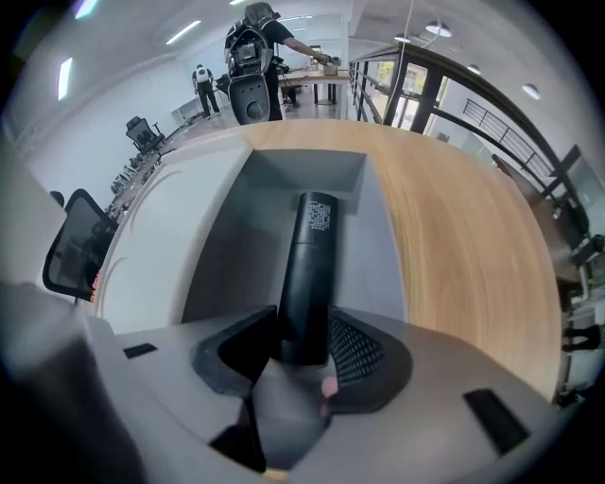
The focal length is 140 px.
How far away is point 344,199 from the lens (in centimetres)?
15.4

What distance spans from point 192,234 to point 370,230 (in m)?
0.131

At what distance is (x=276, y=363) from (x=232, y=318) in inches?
2.49

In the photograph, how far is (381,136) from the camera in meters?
0.235

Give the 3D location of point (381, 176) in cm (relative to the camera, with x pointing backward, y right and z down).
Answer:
(-18.0, 11.1, -8.8)

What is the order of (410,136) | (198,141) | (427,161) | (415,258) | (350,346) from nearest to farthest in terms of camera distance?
(350,346) → (415,258) → (427,161) → (410,136) → (198,141)

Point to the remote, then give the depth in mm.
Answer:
(307, 275), 110 mm

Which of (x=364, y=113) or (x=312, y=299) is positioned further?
(x=364, y=113)

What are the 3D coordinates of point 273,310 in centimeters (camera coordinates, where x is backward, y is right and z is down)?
(-9.4, -2.1, 5.2)

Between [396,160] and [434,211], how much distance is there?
0.356ft

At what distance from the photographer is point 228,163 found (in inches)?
4.04

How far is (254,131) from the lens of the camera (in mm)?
284

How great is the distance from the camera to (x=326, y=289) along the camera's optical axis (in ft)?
0.359

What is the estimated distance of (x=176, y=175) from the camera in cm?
10.9

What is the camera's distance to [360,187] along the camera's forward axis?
5.48 inches

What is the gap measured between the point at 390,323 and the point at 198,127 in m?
5.058

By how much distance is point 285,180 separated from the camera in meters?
0.151
